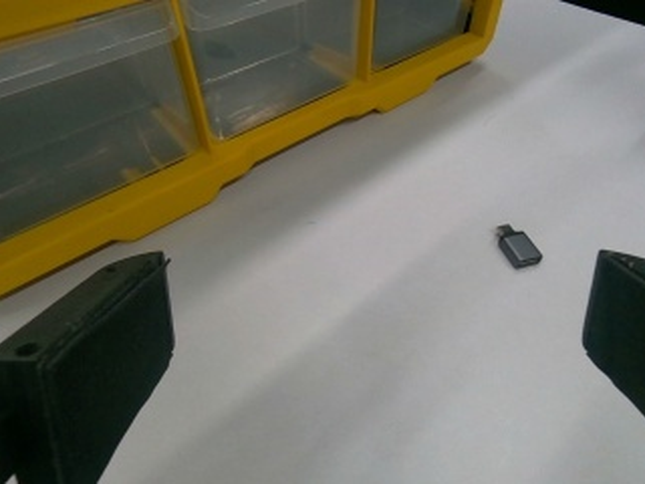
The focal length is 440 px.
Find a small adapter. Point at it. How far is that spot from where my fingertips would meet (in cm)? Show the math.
Where the fingertips would meet: pixel (366, 271), depth ≈ 11.4 cm
Small adapter: pixel (517, 247), depth ≈ 22.2 cm
Forward = object depth - fingertip depth = 22.2 - 11.4 = 10.8 cm
Right of the fingertips ≈ 8.6 cm
Down from the fingertips ≈ -0.5 cm
Total distance = √(forward² + right² + down²) = √(10.8² + 8.6² + (-0.5)²) = 13.8 cm
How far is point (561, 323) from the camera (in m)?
0.20
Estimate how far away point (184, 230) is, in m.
0.24
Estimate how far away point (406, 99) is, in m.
0.32
